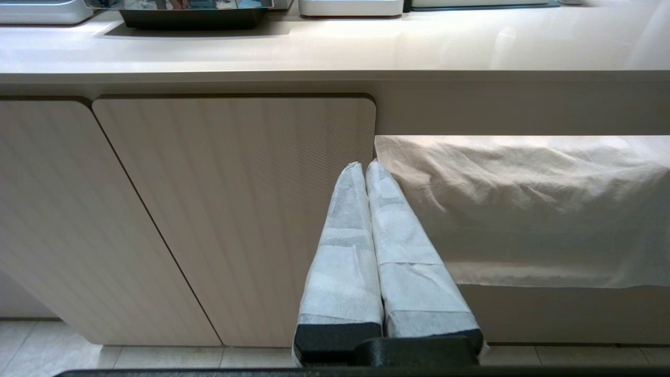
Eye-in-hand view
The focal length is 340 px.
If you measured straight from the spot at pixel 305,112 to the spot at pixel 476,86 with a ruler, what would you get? Approximately 240 millimeters.
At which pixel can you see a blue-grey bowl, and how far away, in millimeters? I can't see the blue-grey bowl here.
